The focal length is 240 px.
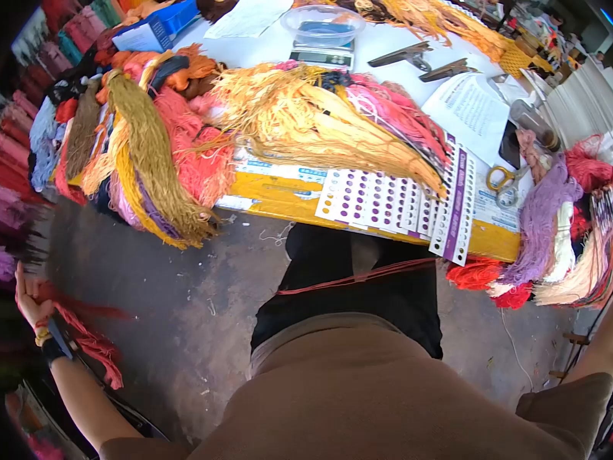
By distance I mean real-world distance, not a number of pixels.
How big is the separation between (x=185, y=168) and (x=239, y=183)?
0.102 meters

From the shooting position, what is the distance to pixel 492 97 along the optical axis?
461 millimetres

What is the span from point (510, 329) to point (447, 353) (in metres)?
0.686

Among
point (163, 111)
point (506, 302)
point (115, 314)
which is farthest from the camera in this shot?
point (115, 314)

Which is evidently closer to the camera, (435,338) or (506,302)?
(435,338)

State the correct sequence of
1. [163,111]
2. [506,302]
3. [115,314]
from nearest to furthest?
[163,111] < [506,302] < [115,314]

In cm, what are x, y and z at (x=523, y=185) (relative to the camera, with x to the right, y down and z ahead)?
(54.0, -11.5, 39.4)

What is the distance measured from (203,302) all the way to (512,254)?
1126 millimetres

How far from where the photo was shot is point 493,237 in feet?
1.178

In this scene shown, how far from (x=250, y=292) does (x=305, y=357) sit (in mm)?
779

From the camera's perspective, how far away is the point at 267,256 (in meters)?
1.016

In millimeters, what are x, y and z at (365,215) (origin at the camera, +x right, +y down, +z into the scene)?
(96, -23, 373)

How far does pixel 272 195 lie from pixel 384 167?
19.8cm

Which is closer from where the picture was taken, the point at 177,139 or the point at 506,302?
the point at 177,139

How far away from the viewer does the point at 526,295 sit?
0.620 m

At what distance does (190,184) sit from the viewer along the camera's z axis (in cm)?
35.4

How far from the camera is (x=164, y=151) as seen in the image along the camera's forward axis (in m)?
0.331

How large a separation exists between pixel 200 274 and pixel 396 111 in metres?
0.999

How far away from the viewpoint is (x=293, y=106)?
0.374 m

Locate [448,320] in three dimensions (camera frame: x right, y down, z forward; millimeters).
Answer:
(753, 484, 1030)

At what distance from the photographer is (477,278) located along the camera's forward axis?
2.363ft

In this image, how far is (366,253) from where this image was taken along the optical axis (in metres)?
1.095

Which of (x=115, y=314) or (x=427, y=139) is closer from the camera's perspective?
(x=427, y=139)
